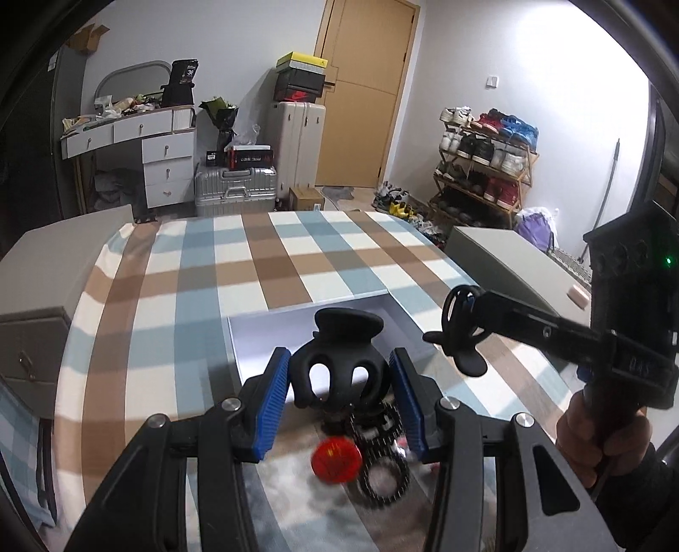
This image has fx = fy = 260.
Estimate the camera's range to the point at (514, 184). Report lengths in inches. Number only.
46.8

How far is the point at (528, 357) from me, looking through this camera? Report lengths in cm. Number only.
33.8

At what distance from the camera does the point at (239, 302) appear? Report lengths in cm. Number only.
33.7

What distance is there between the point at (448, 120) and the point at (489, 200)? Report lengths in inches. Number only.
25.5

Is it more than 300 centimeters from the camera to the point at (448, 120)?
no

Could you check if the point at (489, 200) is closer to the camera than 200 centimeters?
yes

